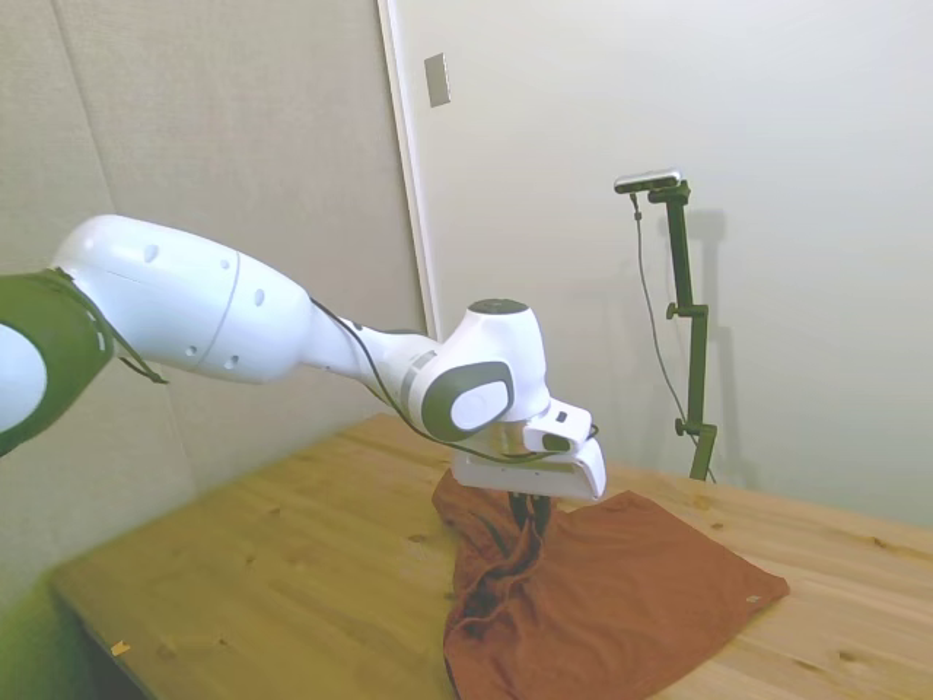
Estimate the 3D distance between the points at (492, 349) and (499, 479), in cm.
20.8
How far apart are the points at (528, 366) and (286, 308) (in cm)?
27.9
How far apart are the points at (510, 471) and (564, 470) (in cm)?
7.1
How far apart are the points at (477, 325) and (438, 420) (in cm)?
11.2
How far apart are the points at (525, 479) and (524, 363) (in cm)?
17.1
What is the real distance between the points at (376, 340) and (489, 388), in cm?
15.1
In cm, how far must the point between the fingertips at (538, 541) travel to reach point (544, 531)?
3.5
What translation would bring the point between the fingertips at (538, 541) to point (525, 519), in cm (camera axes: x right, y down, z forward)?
-2.0, -3.6, -2.2
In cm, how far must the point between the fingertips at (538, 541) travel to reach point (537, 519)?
4.9
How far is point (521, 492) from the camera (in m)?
0.755
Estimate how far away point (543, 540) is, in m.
0.775
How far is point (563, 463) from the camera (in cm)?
70.2
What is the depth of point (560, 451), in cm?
67.5
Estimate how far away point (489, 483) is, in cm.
76.1
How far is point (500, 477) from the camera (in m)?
0.749
